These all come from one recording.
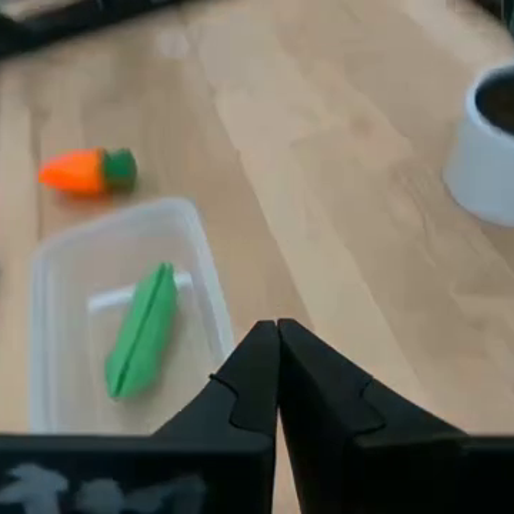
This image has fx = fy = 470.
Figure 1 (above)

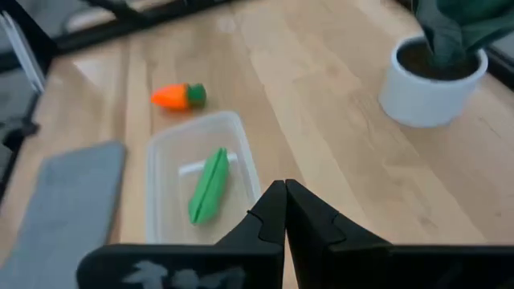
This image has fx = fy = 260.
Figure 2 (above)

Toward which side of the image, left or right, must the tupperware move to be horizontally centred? right
